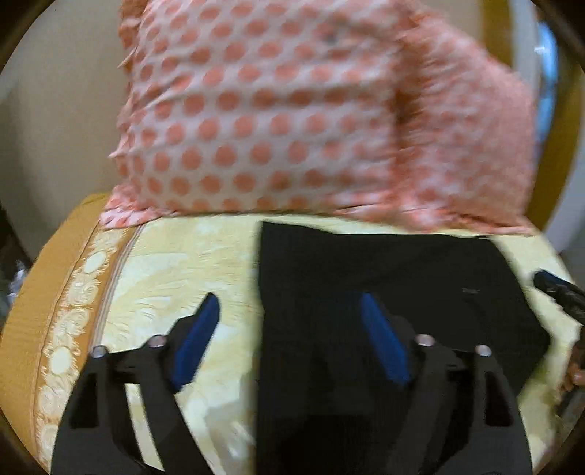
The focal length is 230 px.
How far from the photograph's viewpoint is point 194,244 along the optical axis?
0.252 m

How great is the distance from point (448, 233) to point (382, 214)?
12.7 centimetres

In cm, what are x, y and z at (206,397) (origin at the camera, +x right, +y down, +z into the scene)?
(-6.4, 11.8, 12.9)

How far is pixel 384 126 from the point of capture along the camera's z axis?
0.278m

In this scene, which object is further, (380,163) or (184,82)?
(380,163)

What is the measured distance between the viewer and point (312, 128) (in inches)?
9.93

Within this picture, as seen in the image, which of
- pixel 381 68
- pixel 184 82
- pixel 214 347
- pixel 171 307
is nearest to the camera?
pixel 214 347

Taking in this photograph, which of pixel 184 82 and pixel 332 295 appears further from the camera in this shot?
pixel 184 82

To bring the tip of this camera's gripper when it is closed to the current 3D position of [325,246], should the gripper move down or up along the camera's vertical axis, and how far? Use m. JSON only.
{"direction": "up", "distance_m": 0.028}

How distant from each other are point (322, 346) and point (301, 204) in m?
0.197

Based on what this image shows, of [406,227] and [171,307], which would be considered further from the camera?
[406,227]

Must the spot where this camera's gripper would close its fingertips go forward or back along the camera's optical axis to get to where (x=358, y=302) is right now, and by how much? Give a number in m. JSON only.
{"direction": "forward", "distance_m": 0.040}

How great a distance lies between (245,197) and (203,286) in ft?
0.427

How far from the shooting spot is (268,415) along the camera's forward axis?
0.108 m

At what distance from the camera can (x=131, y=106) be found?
0.222m

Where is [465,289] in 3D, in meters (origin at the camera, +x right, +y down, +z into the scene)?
(0.181, 0.052, 0.178)

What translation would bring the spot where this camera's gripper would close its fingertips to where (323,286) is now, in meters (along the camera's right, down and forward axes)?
(0.027, 0.005, 0.057)

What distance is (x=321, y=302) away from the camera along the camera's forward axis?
0.177 meters

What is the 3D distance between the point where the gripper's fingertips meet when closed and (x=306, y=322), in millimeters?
44

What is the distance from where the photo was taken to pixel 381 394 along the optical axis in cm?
11.7

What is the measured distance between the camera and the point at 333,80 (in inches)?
8.95

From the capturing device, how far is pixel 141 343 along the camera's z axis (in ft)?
0.500

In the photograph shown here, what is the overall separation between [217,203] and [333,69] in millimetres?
236

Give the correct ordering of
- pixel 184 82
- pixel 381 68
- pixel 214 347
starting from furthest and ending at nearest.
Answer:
pixel 381 68 > pixel 184 82 > pixel 214 347

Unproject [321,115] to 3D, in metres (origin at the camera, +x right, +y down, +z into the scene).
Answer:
(0.037, -0.154, 0.248)

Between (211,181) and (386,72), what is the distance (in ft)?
0.953

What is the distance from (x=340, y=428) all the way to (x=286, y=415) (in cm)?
3.6
